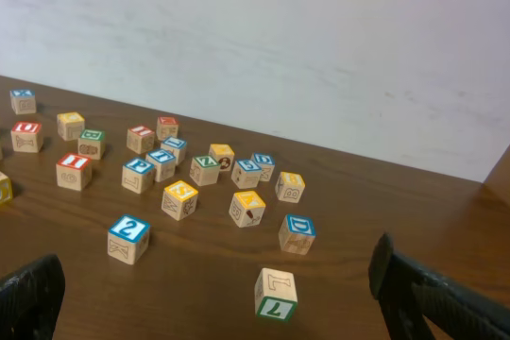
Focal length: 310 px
- the green-lettered cube seen at column 276, row 298 L/R of the gripper: Right.
- claw tip to the yellow-faced cube seen at column 179, row 199 distance: 0.251m.
- the green-lettered cube seen at column 276, row 298 height off gripper centerline, wrist view: 0.139m down.
- end effector advance needed to reach the green-lettered cube seen at column 276, row 298: 0.120m.
